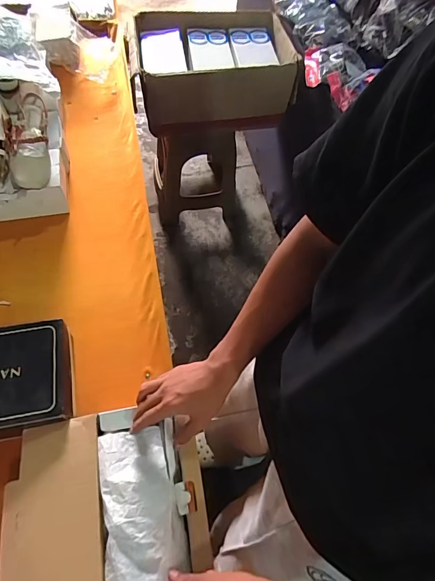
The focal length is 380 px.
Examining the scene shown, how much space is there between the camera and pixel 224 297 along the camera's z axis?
5.103 feet

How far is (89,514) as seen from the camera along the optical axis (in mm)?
565

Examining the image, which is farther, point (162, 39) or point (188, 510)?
point (162, 39)

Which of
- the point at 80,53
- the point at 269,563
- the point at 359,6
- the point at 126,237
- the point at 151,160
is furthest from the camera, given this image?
the point at 151,160

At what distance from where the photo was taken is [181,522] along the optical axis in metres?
0.561

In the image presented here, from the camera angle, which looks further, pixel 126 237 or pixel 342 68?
pixel 342 68

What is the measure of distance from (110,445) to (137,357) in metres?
0.191

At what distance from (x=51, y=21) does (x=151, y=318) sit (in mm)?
1176

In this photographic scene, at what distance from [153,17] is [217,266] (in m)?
0.958

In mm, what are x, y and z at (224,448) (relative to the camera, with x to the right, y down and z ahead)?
(18, 485, 1239)

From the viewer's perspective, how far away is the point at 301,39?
1255 millimetres

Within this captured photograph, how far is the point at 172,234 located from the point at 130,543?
1.348 m

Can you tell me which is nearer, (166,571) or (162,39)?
(166,571)

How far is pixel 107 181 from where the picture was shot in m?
0.948

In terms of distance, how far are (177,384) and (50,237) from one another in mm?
513

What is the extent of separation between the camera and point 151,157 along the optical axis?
1882 millimetres

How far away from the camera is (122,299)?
31.17 inches

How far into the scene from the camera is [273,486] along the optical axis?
56.1 cm

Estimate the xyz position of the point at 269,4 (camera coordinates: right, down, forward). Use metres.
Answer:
(0.194, -1.066, 1.322)

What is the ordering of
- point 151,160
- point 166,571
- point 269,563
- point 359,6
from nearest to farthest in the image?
1. point 166,571
2. point 269,563
3. point 359,6
4. point 151,160

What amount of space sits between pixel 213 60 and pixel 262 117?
27.9cm

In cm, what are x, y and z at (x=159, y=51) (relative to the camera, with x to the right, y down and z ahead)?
(-20.2, -82.9, 123.1)

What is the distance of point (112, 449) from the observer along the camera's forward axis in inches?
23.23
